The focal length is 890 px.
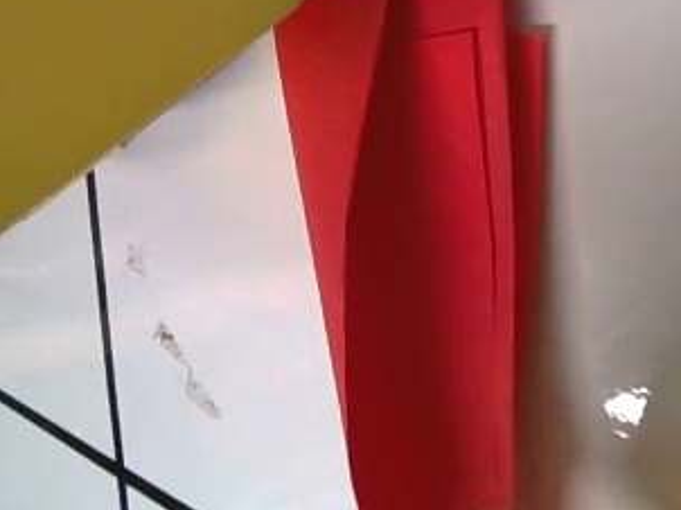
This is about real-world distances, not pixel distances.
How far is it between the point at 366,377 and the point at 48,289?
0.385 ft

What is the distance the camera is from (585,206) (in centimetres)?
9.7

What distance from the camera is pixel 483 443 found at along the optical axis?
11.1 cm

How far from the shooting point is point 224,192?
0.15 meters

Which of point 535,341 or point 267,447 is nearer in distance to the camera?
point 535,341

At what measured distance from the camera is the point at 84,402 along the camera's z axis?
0.21m

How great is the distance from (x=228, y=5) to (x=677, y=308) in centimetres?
5.5

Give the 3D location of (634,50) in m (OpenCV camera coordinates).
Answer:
(0.030, -0.021, 0.089)

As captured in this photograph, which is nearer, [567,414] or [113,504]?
[567,414]

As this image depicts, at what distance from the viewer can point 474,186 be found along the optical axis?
0.343ft

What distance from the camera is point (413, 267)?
11.4cm

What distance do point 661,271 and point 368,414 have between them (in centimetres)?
5.0

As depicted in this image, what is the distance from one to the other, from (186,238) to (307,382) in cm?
3.8

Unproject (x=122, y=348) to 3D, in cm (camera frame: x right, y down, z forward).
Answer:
(-4.5, 1.9, 19.2)

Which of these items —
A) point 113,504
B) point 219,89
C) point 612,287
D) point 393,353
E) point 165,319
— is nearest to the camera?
point 612,287

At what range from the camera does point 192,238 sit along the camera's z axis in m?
0.16

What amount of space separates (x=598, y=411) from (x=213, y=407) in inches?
3.39

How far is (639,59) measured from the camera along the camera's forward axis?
8.9 cm

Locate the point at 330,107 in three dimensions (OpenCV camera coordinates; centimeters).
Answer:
(-0.1, -2.0, 12.1)

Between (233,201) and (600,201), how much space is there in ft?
0.24

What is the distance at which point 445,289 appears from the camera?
0.11 m

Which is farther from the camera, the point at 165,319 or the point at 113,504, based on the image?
the point at 113,504

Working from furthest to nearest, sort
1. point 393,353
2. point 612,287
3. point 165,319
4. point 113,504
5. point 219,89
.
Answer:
1. point 113,504
2. point 165,319
3. point 219,89
4. point 393,353
5. point 612,287
